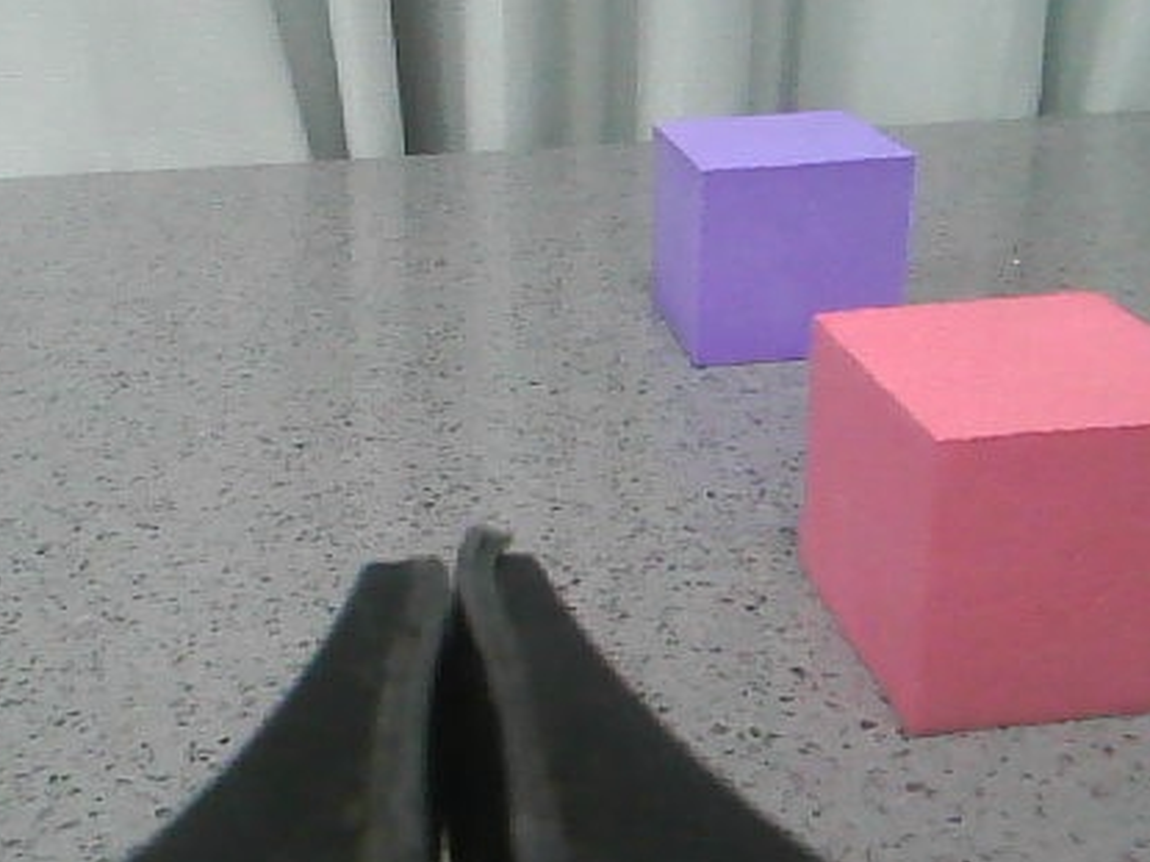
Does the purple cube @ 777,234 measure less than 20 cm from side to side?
yes
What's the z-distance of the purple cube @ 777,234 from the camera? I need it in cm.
38.3 cm
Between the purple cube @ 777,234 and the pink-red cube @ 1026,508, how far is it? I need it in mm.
167 mm
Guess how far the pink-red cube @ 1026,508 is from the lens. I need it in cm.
22.6 cm
